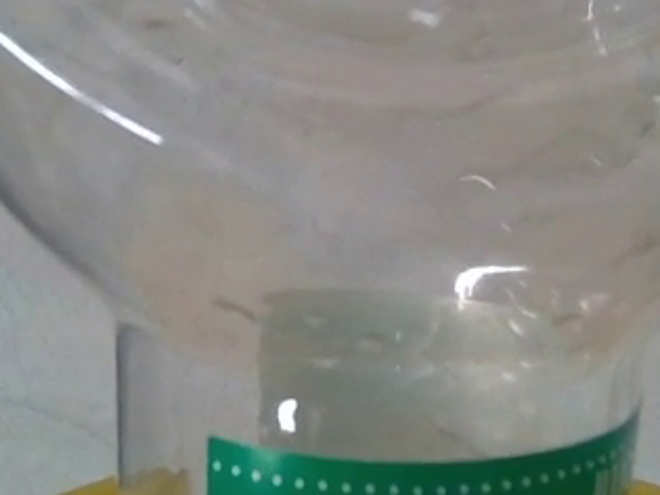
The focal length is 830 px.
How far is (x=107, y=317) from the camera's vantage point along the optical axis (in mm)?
366

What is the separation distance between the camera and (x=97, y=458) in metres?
0.342

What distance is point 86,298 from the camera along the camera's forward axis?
37.8 cm

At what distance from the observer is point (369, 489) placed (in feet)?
0.118

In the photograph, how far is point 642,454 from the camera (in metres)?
0.234
